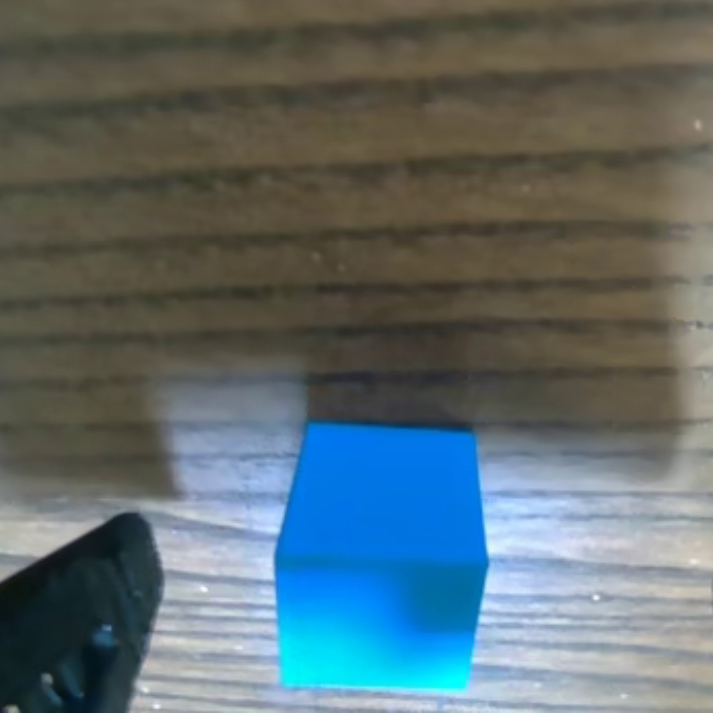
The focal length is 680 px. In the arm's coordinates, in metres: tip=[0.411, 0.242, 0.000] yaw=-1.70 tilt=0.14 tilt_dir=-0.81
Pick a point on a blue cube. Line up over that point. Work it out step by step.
Blue cube: at (386, 559)
Spot straight below the gripper: (440, 548)
Offset right in the image ≈ -0.007 m
Offset up in the image ≈ 0.010 m
Image right, in the arm's axes = (cos(yaw), sin(yaw)) = (cos(-1.70), sin(-1.70)) = (-0.129, -0.992)
Image up, in the arm's axes = (-sin(yaw), cos(yaw)) = (0.992, -0.129)
Move = offset right * image right + offset up * image up = -0.007 * (-0.129, -0.992) + 0.010 * (0.992, -0.129) = (0.011, 0.006) m
New position = tip + move = (0.411, 0.242) + (0.011, 0.006) = (0.422, 0.248) m
Distance to move = sqrt(0.011^2 + 0.006^2) = 0.013 m
Lined up to begin with (within 0.02 m)? 0.013 < 0.02, so yes
